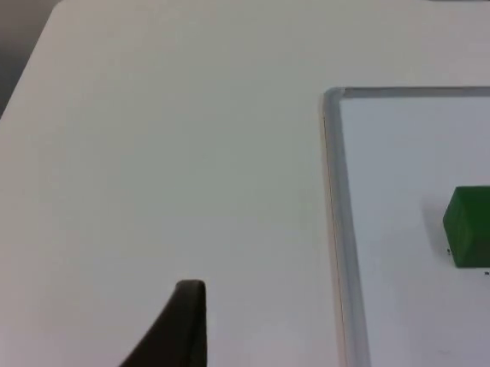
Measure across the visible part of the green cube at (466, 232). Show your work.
Physical span ≈ 6.4 cm
Edges: (466, 186), (466, 267)
Span in pixels = 267 - 186 = 81 px
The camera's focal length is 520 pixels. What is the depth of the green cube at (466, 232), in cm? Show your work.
Distance from the camera = focal length × physical span / span in pixels = 520 × 6.4 / 81 = 41.1 cm
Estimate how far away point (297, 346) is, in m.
0.394
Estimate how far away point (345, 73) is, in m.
0.605
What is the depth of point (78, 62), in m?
0.646
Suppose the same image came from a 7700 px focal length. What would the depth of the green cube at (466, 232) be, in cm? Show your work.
Distance from the camera = focal length × physical span / span in pixels = 7700 × 6.4 / 81 = 608.4 cm
